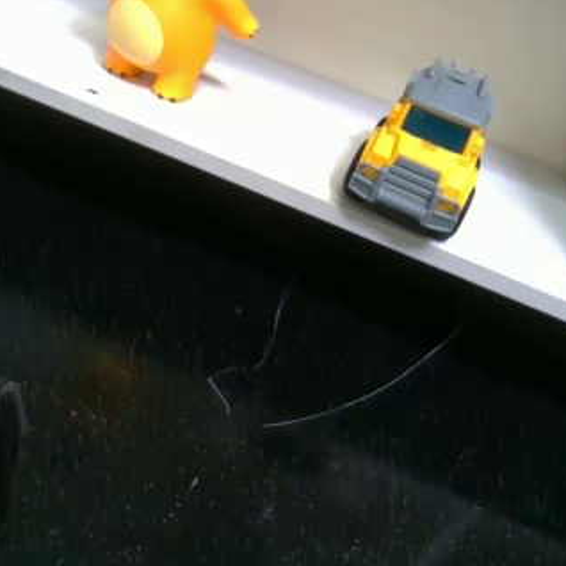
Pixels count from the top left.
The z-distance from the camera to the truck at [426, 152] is 279 mm.
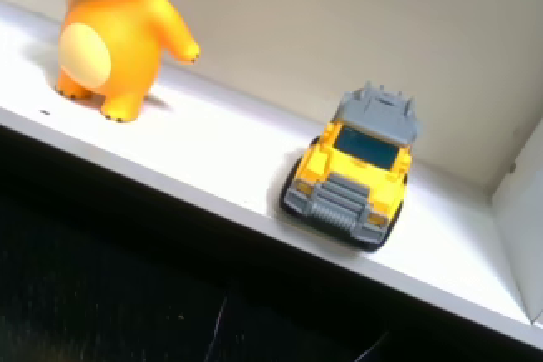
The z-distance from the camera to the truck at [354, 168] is 278 mm.
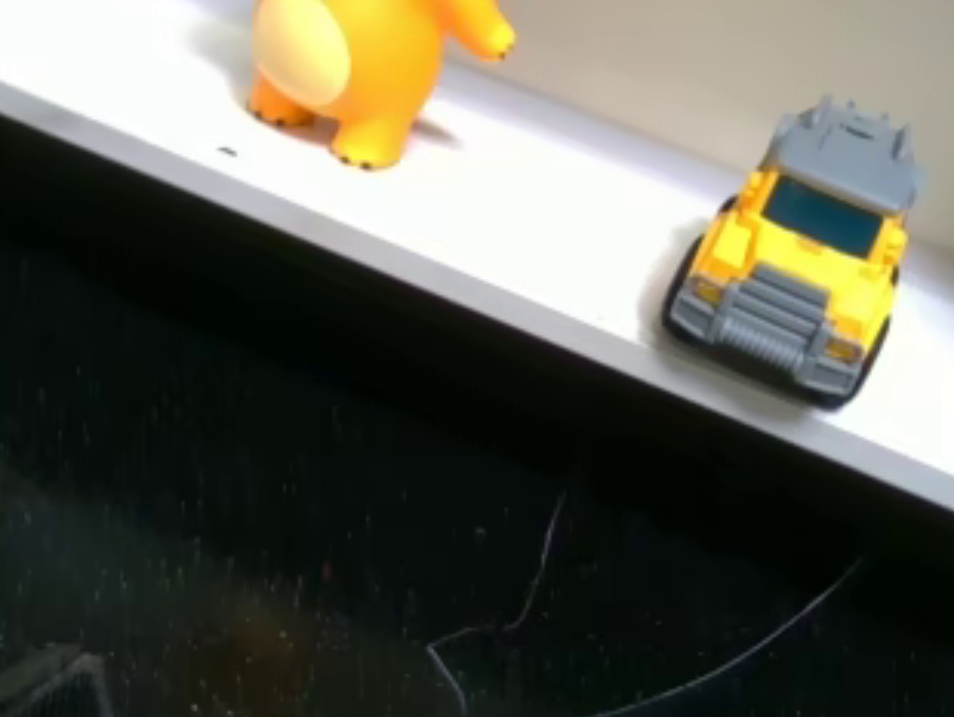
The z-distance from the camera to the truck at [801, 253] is 279 mm.
